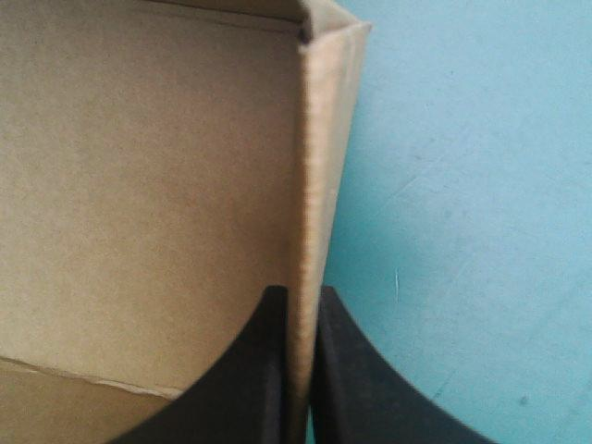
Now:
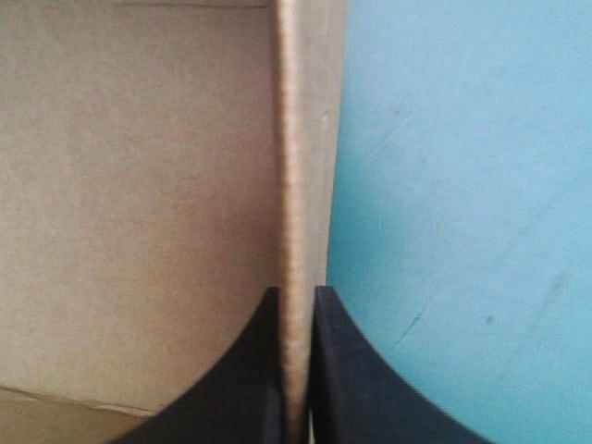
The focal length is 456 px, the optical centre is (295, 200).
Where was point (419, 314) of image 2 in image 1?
[439, 390]
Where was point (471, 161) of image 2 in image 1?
[504, 216]
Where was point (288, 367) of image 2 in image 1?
moved
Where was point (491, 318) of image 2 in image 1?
[524, 399]
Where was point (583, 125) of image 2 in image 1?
out of view
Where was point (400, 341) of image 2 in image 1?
hidden
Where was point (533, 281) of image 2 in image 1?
[573, 358]
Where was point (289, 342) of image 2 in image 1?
moved
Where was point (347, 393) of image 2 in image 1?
on the gripper
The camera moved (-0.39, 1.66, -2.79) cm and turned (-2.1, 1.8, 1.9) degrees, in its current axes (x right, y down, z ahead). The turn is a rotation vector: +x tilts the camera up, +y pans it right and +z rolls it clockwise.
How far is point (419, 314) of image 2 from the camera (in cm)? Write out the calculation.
In image 1: (439, 390)
Lens distortion: small
With the camera's turn undone = (439, 390) rotated by (2.1, -1.8, -1.9) degrees = (427, 364)
Disparity in y = 364 - 314 = 50 px
Pixels from centre = 364 - 200 = 164 px
Depth = (focal length * move down - pixels from centre * move ahead) / disparity = (456 * 1.66 - 164 * (-2.79)) / 50 = (756.96 - (-457.56)) / 50 = 1214.52 / 50 = 24.3 cm
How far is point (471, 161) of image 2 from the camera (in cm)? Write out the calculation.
In image 1: (504, 216)
Lens distortion: small
With the camera's turn undone = (504, 216) rotated by (2.1, -1.8, -1.9) degrees = (487, 193)
Disparity in y = 193 - 161 = 32 px
Pixels from centre = 193 - 200 = -7 px
Depth = (focal length * move down - pixels from centre * move ahead) / disparity = (456 * 1.66 - (-7) * (-2.79)) / 32 = (756.96 - 19.53) / 32 = 737.43 / 32 = 23.0 cm
